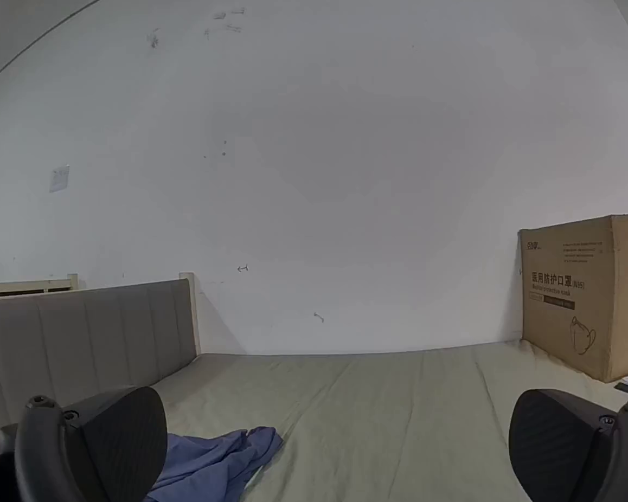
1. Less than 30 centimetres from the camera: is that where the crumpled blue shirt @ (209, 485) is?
nope
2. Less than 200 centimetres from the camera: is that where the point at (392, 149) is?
yep
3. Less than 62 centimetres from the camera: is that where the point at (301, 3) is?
nope
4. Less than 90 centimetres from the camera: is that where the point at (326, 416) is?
yep
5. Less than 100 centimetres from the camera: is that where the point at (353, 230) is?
nope
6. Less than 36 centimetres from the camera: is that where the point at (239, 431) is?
nope
